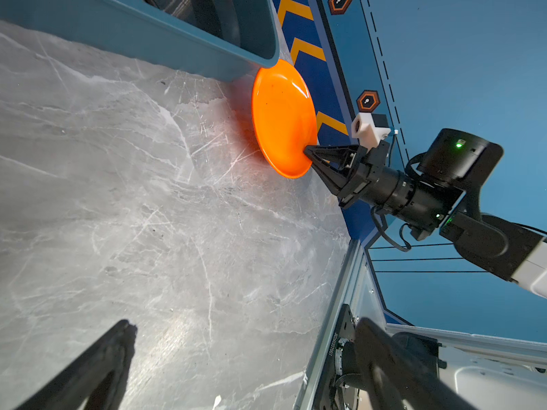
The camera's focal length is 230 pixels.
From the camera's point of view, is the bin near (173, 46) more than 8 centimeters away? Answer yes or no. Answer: Yes
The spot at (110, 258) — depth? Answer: Approximately 15.6 centimeters
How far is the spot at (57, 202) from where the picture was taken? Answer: Approximately 13.5 centimeters
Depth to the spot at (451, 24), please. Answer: Approximately 44.3 centimeters
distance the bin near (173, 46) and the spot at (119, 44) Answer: Approximately 4.1 centimeters
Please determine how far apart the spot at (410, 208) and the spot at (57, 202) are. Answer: Approximately 38.5 centimeters
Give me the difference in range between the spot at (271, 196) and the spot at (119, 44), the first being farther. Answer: Approximately 17.8 centimeters
